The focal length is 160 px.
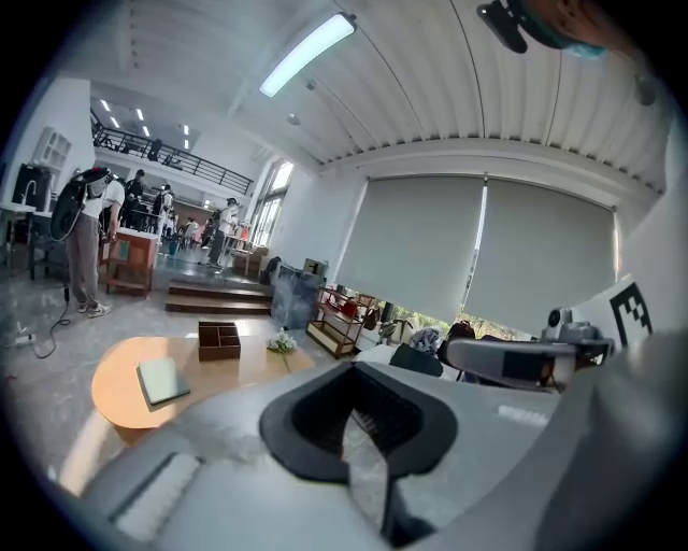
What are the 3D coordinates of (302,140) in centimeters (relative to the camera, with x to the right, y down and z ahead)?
(-75.2, -231.0, 214.9)

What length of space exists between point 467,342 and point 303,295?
2092 mm

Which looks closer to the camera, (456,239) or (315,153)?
(456,239)

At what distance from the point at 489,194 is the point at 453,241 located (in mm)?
727

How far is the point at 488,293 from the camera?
1.331 metres

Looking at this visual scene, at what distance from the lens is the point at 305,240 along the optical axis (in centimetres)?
283.6

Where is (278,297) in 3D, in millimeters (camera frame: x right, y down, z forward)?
(-965, 248, 2159)

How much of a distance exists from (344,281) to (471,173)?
2181 mm

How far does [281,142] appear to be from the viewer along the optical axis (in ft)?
6.863

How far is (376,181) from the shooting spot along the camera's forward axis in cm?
228.2

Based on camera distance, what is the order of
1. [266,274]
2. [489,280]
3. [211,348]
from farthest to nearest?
[266,274] > [489,280] > [211,348]

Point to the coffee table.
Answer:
(117, 389)

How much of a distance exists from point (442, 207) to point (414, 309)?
4.145 ft

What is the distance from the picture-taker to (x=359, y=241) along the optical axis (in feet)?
7.626

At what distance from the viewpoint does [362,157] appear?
2166mm

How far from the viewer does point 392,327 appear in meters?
1.686

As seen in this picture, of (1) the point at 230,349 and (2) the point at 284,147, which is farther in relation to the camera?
(2) the point at 284,147

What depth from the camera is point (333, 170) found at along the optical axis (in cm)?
259.7
